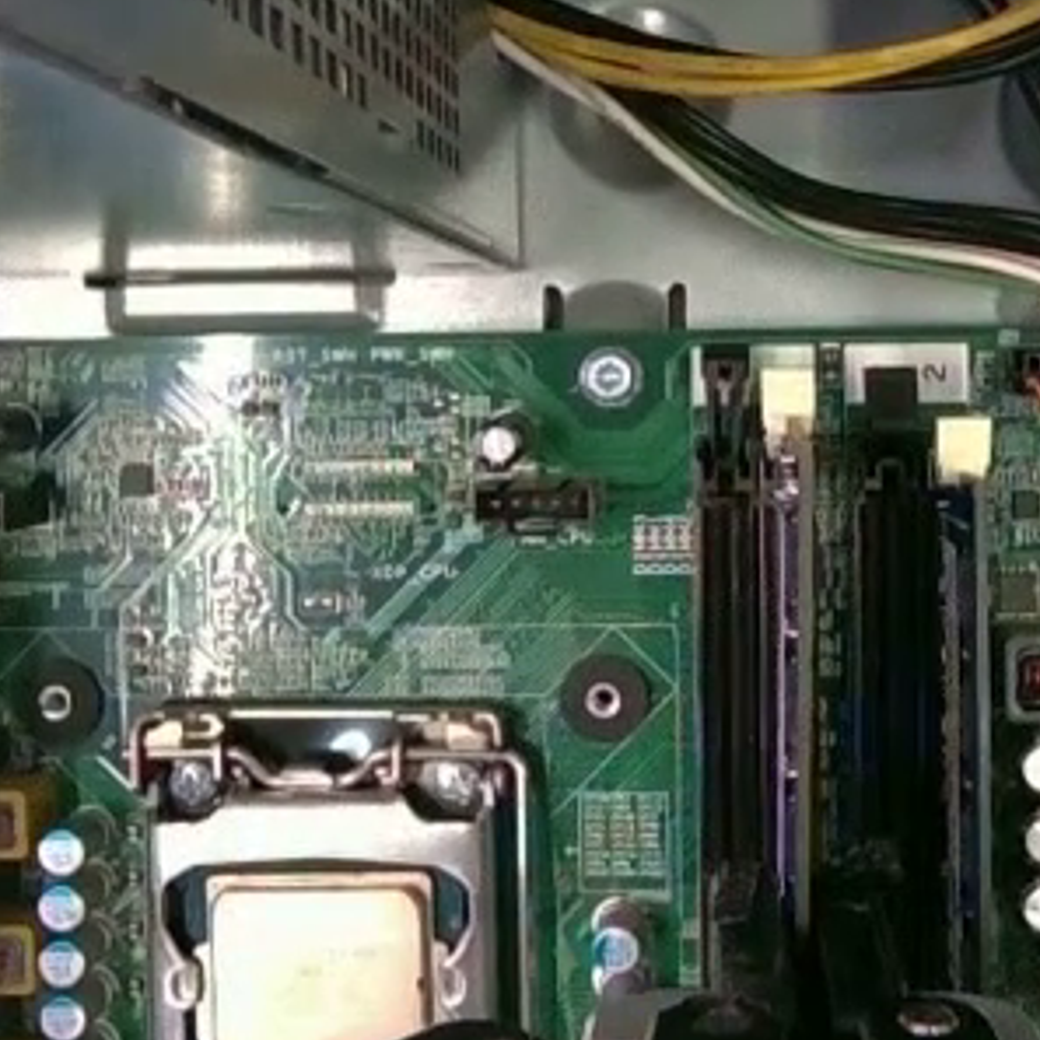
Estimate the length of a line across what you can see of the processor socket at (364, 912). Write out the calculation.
Actual span ~ 5.0 cm
Edges: (151, 925), (529, 903)
Apparent span = sqrt((529 - 151)**2 + (925 - 903)**2) = 379 px
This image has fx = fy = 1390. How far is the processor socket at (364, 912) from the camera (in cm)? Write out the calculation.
Distance = focal length * actual span / apparent span = 1390 * 5.0 / 379 = 18.3 cm
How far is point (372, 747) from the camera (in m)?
0.185
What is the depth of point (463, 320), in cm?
19.4
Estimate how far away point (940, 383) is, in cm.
18.4
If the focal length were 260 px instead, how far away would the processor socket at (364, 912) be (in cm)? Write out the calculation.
Distance = focal length * actual span / apparent span = 260 * 5.0 / 379 = 3.4 cm
